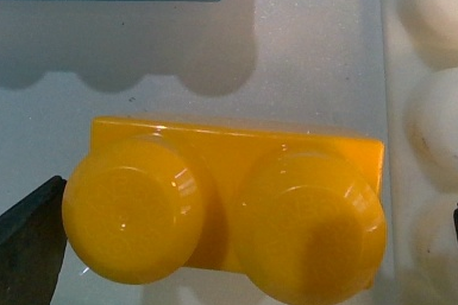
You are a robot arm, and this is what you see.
From the image, the width of the yellow block at (273, 204) is estimated at 30 mm.
The camera sees the yellow block at (273, 204) at a depth of 80 mm.
Physically, the yellow block at (273, 204) is about 56 mm in length.
